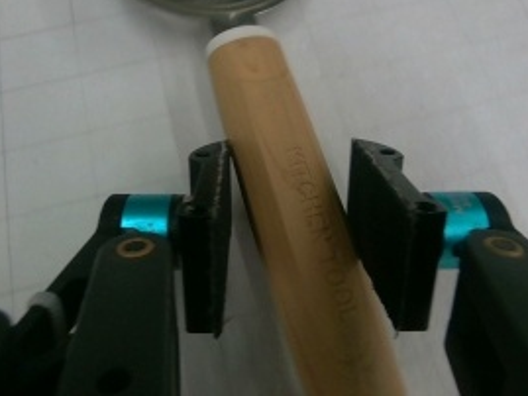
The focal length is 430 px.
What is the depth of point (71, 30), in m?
0.135
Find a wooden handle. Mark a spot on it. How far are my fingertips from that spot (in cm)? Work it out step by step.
Where the fingertips would meet: pixel (280, 185), depth ≈ 11.2 cm
Wooden handle: pixel (320, 287), depth ≈ 7.8 cm
Forward = object depth - fingertip depth = 7.8 - 11.2 = -3.4 cm
Right of the fingertips ≈ 0.5 cm
Down from the fingertips ≈ 1.7 cm
Distance = sqrt(forward^2 + right^2 + down^2) = sqrt((-3.4)^2 + 0.5^2 + 1.7^2) = 3.8 cm
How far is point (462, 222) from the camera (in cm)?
7.0
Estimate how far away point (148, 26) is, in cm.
13.5
